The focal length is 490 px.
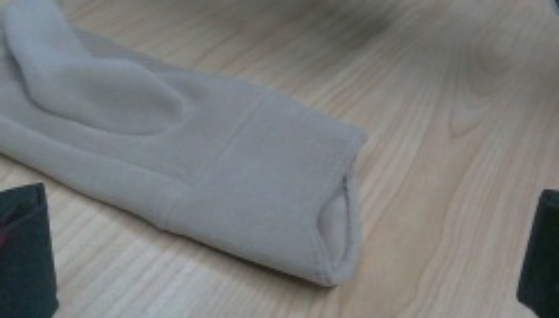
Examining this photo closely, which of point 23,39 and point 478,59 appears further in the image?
point 478,59

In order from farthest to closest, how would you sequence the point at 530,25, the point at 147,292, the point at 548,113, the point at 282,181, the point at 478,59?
the point at 530,25 → the point at 478,59 → the point at 548,113 → the point at 282,181 → the point at 147,292

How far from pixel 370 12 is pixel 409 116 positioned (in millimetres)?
112

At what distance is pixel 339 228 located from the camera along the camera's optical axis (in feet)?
0.584

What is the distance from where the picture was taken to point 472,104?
261mm

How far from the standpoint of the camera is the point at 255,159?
0.200m

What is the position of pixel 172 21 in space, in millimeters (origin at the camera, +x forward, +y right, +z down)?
(279, -61, -78)

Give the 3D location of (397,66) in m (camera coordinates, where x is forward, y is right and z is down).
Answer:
(0.280, 0.065, -0.051)

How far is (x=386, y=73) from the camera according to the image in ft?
0.894

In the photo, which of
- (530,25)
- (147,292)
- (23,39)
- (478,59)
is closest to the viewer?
(147,292)

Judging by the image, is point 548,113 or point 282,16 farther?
point 282,16

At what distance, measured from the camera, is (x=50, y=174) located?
174 millimetres

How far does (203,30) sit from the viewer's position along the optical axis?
0.908ft

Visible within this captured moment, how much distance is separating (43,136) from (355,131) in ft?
0.428

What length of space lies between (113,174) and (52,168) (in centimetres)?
2.3

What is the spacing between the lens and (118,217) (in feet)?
0.541

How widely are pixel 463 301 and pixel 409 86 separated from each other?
133 millimetres

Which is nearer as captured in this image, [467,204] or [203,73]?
[467,204]

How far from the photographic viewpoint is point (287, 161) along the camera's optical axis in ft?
0.660

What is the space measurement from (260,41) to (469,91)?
11.6 centimetres

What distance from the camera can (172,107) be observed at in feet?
0.705

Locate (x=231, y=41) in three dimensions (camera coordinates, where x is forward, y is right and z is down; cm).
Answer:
(27.1, -2.7, -6.4)

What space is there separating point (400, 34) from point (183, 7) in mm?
132
